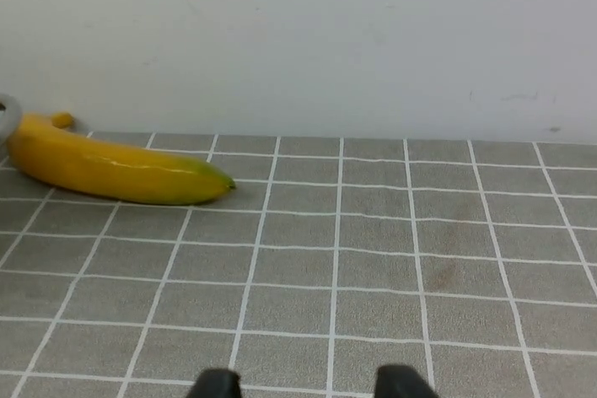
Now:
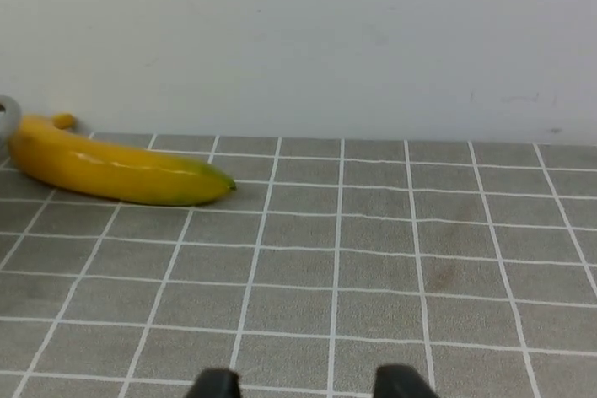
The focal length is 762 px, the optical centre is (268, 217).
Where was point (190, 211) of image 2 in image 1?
[189, 210]
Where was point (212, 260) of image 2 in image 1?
[211, 260]
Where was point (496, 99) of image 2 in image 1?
[495, 97]
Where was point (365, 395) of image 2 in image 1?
[365, 394]
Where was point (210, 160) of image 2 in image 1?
[209, 159]
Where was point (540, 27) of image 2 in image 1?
[539, 26]
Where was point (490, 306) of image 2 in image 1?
[489, 305]
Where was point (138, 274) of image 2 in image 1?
[137, 273]
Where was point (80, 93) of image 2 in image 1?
[79, 91]
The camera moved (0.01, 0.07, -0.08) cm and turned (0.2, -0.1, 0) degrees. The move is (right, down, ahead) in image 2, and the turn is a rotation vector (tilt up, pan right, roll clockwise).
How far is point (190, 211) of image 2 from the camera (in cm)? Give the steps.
Same point in image 1: (189, 210)
Lens distortion: small
Corrected for the turn = (189, 210) rotated by (-0.2, 0.1, 0) degrees = (190, 213)
Shift in y = 213 - 211 = 2 px, too small to triangulate
Depth by eye ~ 45.8 cm
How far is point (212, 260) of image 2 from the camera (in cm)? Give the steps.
Same point in image 1: (211, 260)
Lens distortion: small
Corrected for the turn = (211, 260) rotated by (-0.2, 0.1, 0) degrees = (212, 263)
Shift in y = 263 - 260 = 3 px, too small to triangulate
Depth by eye ~ 41.3 cm
